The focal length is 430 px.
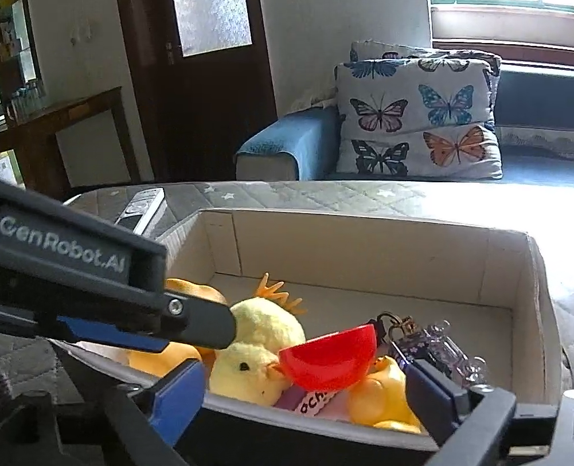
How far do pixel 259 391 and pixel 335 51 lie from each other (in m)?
1.842

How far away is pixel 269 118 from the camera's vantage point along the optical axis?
216.1 cm

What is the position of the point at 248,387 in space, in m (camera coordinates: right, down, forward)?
(-0.022, 0.085, 0.224)

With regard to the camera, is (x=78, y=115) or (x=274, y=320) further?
(x=78, y=115)

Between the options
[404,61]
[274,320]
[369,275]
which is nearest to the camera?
[274,320]

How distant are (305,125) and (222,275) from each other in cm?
113.3

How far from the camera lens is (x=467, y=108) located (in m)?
1.388

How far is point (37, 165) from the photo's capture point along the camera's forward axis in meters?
2.406

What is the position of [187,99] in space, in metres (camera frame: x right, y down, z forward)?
(-0.580, -0.780, 2.350)

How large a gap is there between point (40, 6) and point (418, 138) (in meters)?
2.483

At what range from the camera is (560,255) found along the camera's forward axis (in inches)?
14.23

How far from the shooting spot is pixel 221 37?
2.257 m

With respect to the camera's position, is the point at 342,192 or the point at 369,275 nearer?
the point at 369,275

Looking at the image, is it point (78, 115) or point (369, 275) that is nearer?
point (369, 275)

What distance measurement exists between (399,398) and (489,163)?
52.69 inches

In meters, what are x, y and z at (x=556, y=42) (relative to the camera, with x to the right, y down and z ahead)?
(1.440, -1.069, 1.805)

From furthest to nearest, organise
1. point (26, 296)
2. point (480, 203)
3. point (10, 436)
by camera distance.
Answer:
point (480, 203)
point (26, 296)
point (10, 436)

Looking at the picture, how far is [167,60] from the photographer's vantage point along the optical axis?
2332 mm

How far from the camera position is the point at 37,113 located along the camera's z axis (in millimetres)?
1958

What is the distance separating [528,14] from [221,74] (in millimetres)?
1733

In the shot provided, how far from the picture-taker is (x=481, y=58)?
55.21 inches

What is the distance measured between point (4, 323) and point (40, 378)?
219mm

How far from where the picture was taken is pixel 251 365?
231mm
